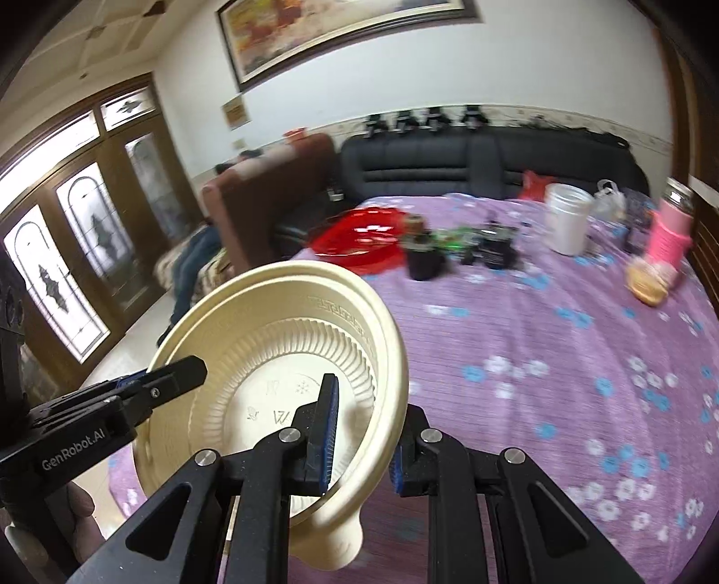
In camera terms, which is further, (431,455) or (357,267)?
(357,267)

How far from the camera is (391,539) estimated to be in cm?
16.8

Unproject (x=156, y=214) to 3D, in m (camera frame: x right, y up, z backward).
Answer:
(-2.250, 1.086, -2.392)

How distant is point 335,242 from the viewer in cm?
56.3

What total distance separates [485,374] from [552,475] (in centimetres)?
13.5

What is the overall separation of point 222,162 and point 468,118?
7.855 ft

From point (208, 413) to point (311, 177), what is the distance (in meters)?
1.717

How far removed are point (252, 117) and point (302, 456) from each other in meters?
2.583

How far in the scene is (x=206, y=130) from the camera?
209.5cm

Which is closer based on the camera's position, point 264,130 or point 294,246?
point 294,246

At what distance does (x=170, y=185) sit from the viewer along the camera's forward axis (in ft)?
8.015

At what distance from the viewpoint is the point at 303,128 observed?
4.955 feet

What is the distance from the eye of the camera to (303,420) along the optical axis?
0.293ft

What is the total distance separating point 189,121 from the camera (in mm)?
2096

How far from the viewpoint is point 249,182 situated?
122.8 centimetres

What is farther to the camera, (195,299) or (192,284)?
(195,299)

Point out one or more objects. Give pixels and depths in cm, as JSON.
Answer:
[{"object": "counter", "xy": [539, 360], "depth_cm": 25.8}]

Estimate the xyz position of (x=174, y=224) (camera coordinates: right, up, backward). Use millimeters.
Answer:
(-2122, 1005, -2626)
